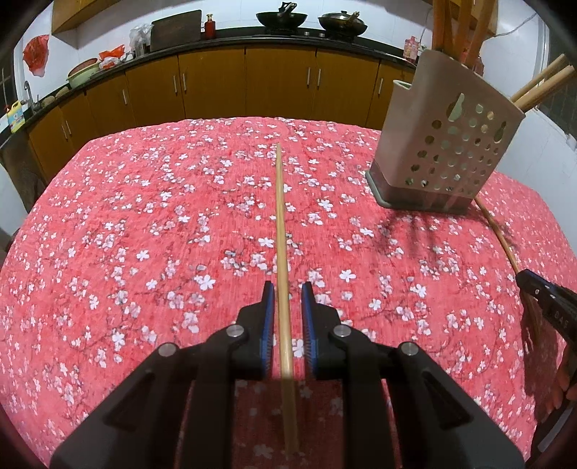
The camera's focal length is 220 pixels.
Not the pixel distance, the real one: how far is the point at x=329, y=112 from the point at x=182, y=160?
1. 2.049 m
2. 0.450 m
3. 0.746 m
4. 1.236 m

4

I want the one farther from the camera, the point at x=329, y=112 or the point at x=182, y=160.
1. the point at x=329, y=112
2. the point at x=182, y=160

1

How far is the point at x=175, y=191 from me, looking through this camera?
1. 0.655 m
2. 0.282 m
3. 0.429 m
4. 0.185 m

4

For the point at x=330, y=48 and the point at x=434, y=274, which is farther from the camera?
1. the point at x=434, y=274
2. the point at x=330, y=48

2

